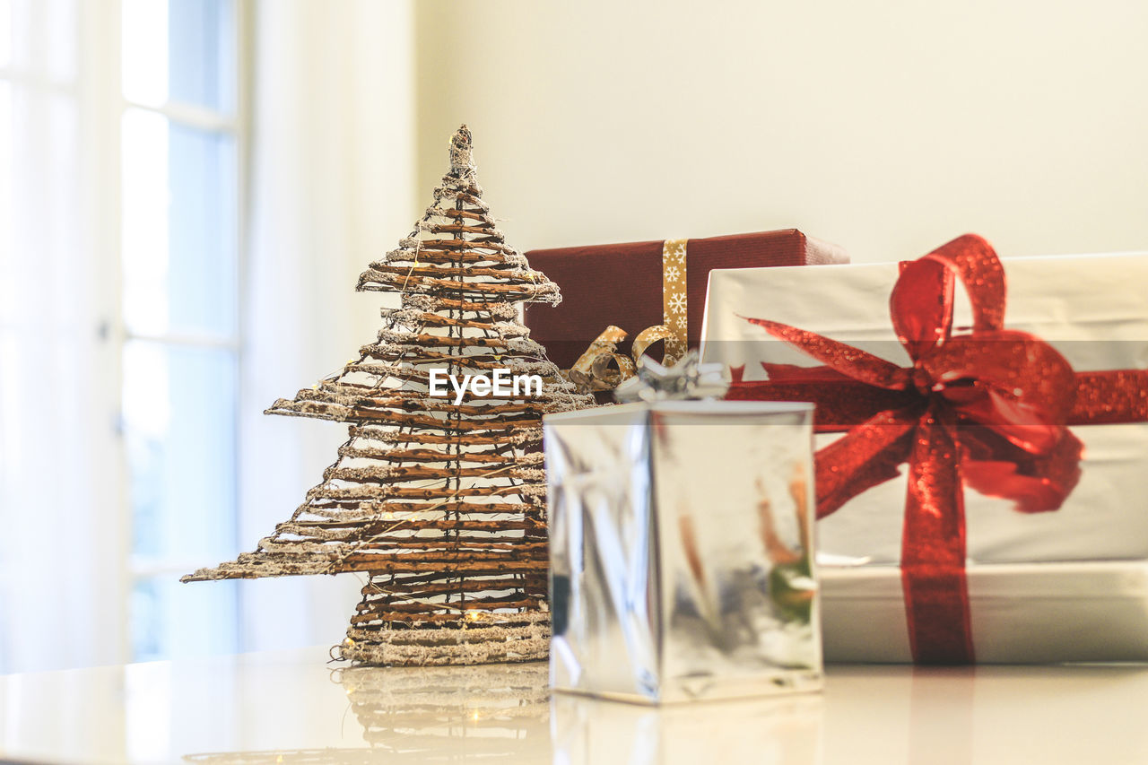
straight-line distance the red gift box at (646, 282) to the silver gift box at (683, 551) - 44.6 centimeters.
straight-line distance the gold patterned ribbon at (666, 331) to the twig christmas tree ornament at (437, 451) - 24.5 centimeters.
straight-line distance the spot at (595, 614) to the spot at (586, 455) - 7.1 centimeters.
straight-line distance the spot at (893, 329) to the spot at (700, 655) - 21.4 centimeters.
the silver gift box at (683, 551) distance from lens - 71.3 centimeters.
